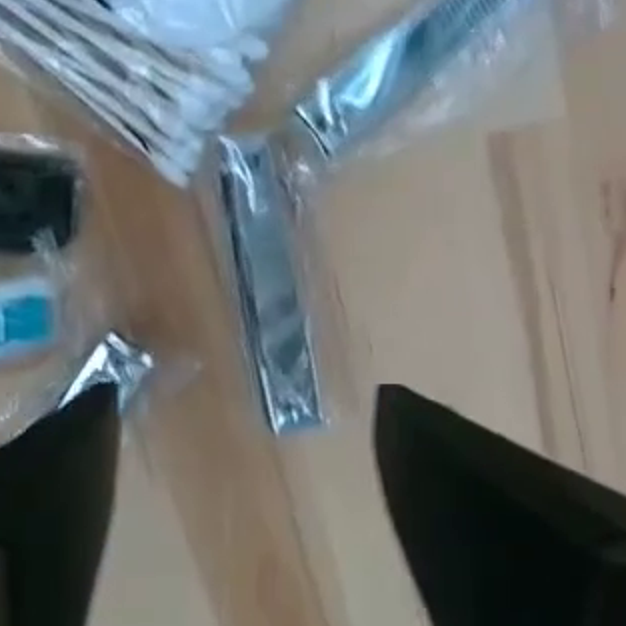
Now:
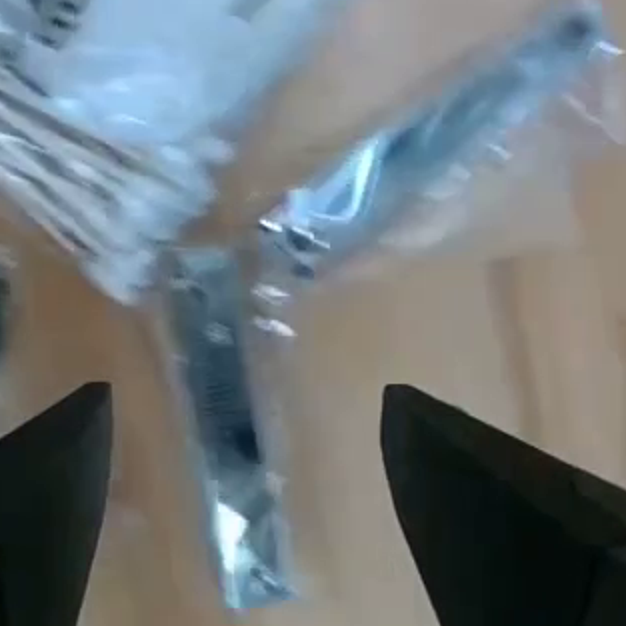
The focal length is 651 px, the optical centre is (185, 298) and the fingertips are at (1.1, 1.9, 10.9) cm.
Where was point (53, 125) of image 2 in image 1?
[116, 34]
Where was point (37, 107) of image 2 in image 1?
[102, 19]
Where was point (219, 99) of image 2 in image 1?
[257, 3]
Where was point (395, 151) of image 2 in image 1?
[407, 42]
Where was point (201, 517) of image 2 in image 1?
[246, 360]
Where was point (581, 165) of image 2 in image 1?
[571, 47]
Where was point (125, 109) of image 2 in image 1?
[177, 16]
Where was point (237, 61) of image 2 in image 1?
out of view
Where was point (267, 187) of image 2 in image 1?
[299, 78]
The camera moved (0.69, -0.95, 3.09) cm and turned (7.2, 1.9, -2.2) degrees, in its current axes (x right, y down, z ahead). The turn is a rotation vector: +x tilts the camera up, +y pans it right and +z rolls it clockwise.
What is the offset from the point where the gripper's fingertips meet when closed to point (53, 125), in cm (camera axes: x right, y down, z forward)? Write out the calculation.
Same point in image 1: (116, 34)
Lens distortion: small
Without the rotation = (116, 34) rotated by (-7.2, -1.9, 2.2) degrees = (106, 122)
Disparity in x = 106 − 53 = 53 px
Pixels from centre = 106 − 185 = -79 px
Depth = (focal length × move right − pixels from centre × move ahead) / disparity = (651 × 0.69 − (-79) × 3.09) / 53 = (449.19 − (-244.11)) / 53 = 693.3 / 53 = 13.1 cm
Right of the camera = (x − centre x) × depth / focal length = (53 − 185) × 13.1 / 651 = -2.7 cm
Down from the camera = (y − centre y) × depth / focal length = (125 − 298) × 13.1 / 651 = -3.5 cm
Offset = (right, down, depth) − fingertips = (-2.7, -3.5, 13.1) − (1.1, 1.9, 10.9) = (-3.8, -5.4, 2.2) cm
Is that point where the fingertips would close? no
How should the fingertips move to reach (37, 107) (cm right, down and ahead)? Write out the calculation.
Same point in image 1: (102, 19)
Lens distortion: small
Without the rotation = (102, 19) rotated by (-7.2, -1.9, 2.2) degrees = (93, 107)
Disparity in x = 93 − 37 = 56 px
Pixels from centre = 93 − 185 = -92 px
Depth = (focal length × move right − pixels from centre × move ahead) / disparity = (651 × 0.69 − (-92) × 3.09) / 56 = (449.19 − (-284.28)) / 56 = 733.47 / 56 = 13.1 cm
Right of the camera = (x − centre x) × depth / focal length = (37 − 185) × 13.1 / 651 = -3.0 cm
Down from the camera = (y − centre y) × depth / focal length = (107 − 298) × 13.1 / 651 = -3.8 cm
Offset = (right, down, depth) − fingertips = (-3.0, -3.8, 13.1) − (1.1, 1.9, 10.9) = (-4.1, -5.7, 2.2) cm
Is that point where the fingertips would close? no
